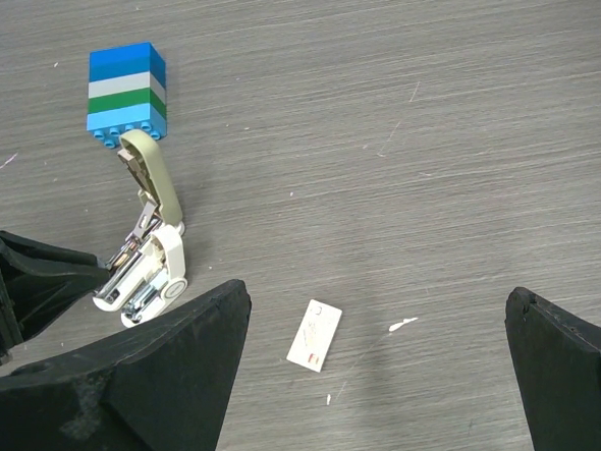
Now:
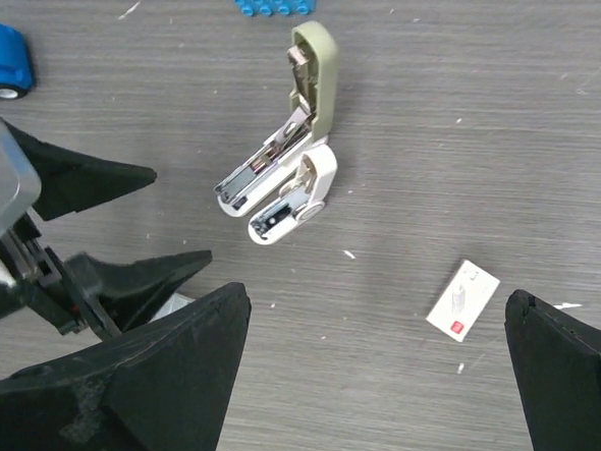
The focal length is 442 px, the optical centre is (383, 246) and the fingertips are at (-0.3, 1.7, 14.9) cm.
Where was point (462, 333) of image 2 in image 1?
[319, 363]
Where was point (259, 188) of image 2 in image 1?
[128, 280]
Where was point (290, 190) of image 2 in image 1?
[154, 275]
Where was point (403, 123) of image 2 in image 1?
[247, 205]
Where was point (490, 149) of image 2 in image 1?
[319, 210]
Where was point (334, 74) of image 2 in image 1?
[162, 167]
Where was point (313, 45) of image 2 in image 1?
[136, 145]
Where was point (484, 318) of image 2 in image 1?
[336, 348]
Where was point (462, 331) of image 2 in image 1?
[319, 361]
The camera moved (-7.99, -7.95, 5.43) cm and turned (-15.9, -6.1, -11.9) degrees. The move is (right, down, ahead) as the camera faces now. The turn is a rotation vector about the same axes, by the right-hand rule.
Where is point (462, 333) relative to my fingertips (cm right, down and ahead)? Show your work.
In image 1: (319, 363)
Lens distortion: small
Corrected for the turn = (319, 363) rotated by (15.9, 6.1, 11.9) degrees = (358, 228)
Parallax in y = 228 - 333 = -105 px
Pixels from centre = 228 - 246 = -18 px
Depth = (focal length * move down - pixels from centre * move ahead) / parallax = (442 * (-7.95) - (-18) * 5.43) / (-105) = (-3513.9 - (-97.74)) / (-105) = -3416.16 / (-105) = 32.5 cm
Right of the camera = (x - centre x) * depth / focal length = (462 - 383) * 32.5 / 442 = 5.8 cm
Down from the camera = (y - centre y) * depth / focal length = (333 - 246) * 32.5 / 442 = 6.4 cm
Offset = (right, down, depth) - fingertips = (5.8, 6.4, 32.5) - (-0.3, 1.7, 14.9) = (6.1, 4.7, 17.6) cm
Between the fingers? no
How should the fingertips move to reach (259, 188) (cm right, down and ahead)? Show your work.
In image 1: (128, 280)
Lens distortion: small
Corrected for the turn = (128, 280) rotated by (15.9, 6.1, 11.9) degrees = (191, 110)
Parallax in y = 110 - 188 = -78 px
Pixels from centre = 110 - 246 = -136 px
Depth = (focal length * move down - pixels from centre * move ahead) / parallax = (442 * (-7.95) - (-136) * 5.43) / (-78) = (-3513.9 - (-738.48)) / (-78) = -2775.42 / (-78) = 35.6 cm
Right of the camera = (x - centre x) * depth / focal length = (259 - 383) * 35.6 / 442 = -10.0 cm
Down from the camera = (y - centre y) * depth / focal length = (188 - 246) * 35.6 / 442 = -4.7 cm
Offset = (right, down, depth) - fingertips = (-10.0, -4.7, 35.6) - (-0.3, 1.7, 14.9) = (-9.7, -6.4, 20.7) cm
Between the fingers? no
